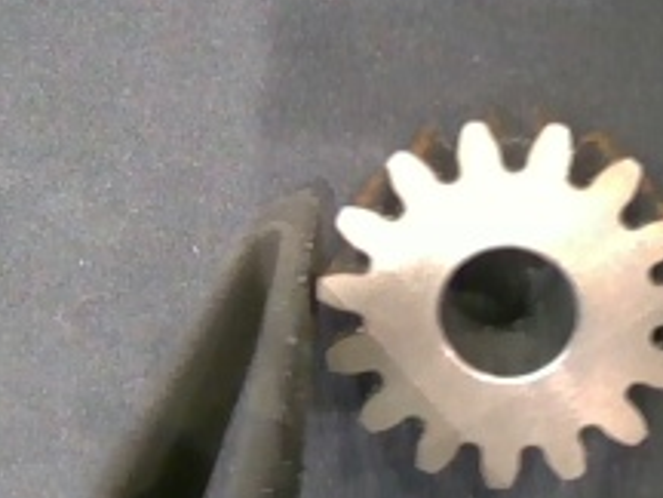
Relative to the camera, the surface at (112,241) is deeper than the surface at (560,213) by 3 cm.
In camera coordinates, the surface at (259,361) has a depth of 9 cm.
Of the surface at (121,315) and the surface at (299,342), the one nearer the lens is the surface at (299,342).
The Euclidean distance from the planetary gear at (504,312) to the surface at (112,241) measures 6 cm.
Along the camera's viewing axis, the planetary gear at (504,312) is 12 cm out.
